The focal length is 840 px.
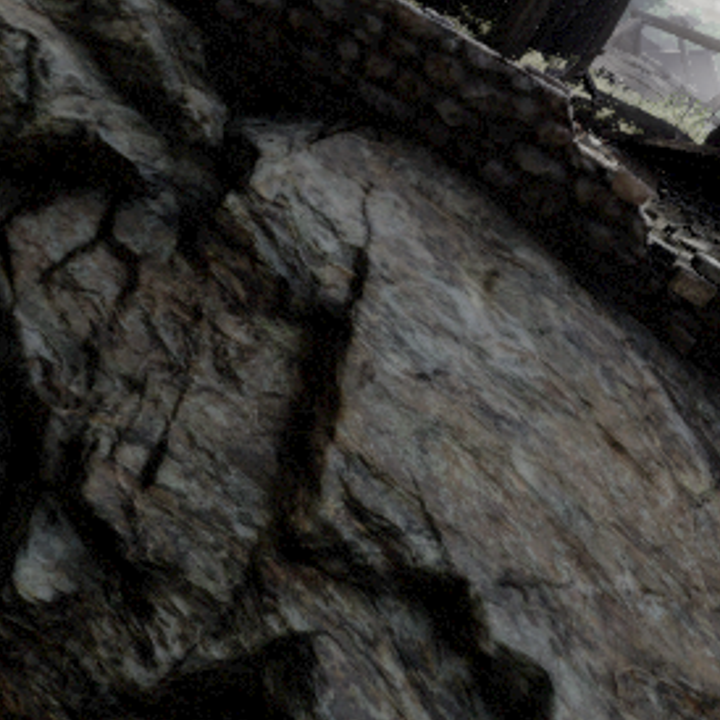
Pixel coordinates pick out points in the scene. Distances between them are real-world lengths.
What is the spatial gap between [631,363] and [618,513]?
91 centimetres

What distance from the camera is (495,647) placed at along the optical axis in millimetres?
3978

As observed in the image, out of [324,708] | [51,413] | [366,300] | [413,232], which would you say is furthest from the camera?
[413,232]

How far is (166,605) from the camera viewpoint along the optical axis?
3870 mm

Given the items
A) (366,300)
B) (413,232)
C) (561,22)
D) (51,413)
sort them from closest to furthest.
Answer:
(51,413) → (366,300) → (413,232) → (561,22)

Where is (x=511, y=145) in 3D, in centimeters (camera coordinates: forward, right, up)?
(511, 86, 128)

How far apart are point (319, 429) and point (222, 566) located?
0.76 metres

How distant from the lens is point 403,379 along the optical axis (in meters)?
4.33

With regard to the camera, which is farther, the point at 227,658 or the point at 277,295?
the point at 277,295

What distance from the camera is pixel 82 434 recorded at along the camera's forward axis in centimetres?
398

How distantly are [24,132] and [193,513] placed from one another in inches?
92.0

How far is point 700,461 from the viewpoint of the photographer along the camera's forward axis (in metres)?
5.04

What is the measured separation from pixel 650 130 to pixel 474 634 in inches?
292

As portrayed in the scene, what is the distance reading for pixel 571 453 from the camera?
4.58m

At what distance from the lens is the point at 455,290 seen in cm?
472

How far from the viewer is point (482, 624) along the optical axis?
4.01m

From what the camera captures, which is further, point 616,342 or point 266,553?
point 616,342

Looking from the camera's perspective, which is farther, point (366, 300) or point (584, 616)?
point (366, 300)

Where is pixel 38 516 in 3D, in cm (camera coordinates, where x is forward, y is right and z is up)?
(394, -152, -74)

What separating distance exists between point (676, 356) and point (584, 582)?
1644 mm

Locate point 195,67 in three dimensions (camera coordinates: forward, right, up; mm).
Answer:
(5103, -1041, 1876)

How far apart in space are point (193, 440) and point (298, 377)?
66 centimetres

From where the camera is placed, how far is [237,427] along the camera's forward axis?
4.14 meters
